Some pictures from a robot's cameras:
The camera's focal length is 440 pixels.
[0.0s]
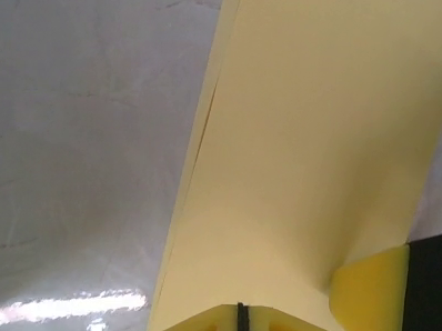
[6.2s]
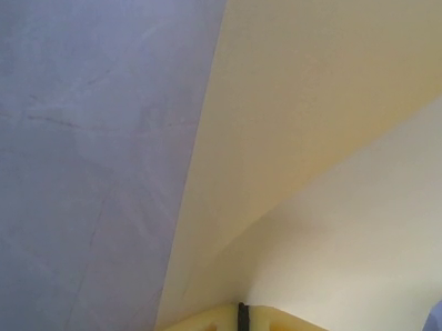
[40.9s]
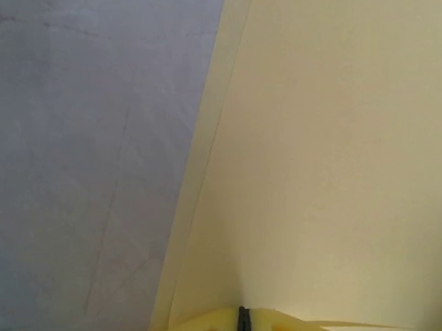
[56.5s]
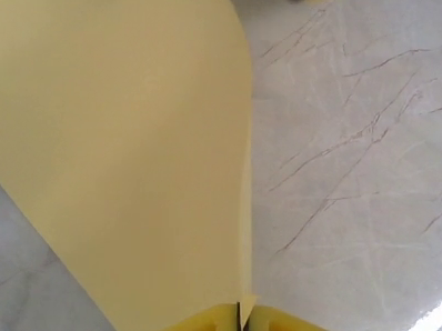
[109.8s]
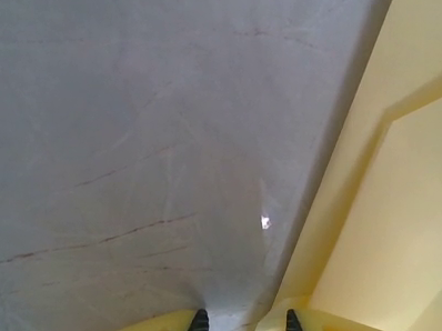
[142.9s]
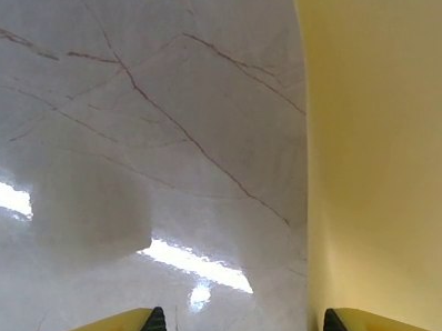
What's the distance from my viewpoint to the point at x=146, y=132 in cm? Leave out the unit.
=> 9.9
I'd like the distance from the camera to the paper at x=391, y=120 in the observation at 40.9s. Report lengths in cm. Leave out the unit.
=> 10.2
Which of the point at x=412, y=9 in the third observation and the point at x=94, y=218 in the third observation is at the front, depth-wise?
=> point at x=94, y=218 in the third observation
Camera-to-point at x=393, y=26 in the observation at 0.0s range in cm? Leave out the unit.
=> 15.2
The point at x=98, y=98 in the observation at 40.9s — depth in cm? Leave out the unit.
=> 6.7
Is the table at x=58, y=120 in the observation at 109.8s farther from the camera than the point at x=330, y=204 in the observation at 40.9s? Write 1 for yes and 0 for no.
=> 0
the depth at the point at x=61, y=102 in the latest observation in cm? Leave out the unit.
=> 9.2
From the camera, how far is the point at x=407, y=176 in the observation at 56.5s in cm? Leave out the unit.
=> 15.2
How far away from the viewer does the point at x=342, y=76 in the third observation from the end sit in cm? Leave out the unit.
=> 15.8
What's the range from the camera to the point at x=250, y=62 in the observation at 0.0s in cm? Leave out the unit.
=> 11.9
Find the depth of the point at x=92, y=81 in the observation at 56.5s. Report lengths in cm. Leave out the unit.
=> 15.6
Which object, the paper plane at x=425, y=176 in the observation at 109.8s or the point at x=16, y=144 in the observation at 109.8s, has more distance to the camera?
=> paper plane at x=425, y=176 in the observation at 109.8s
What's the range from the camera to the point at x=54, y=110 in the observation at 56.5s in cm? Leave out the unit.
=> 15.6
